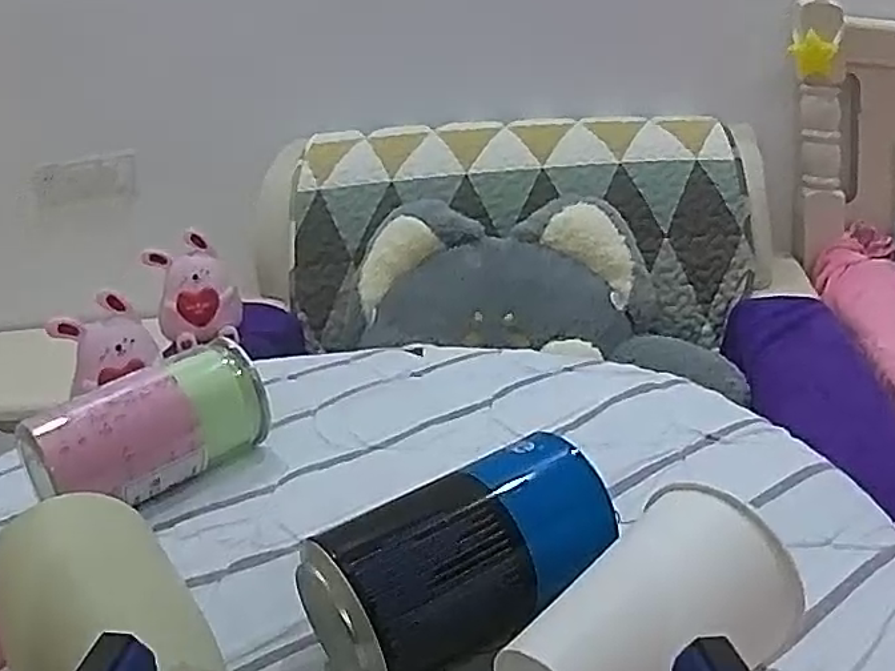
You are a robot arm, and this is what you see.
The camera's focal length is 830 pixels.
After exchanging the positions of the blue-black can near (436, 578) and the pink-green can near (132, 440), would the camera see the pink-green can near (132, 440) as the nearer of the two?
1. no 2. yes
2. yes
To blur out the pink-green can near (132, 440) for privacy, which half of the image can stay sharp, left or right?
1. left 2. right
2. right
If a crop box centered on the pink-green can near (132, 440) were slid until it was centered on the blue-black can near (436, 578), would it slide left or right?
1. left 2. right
2. right
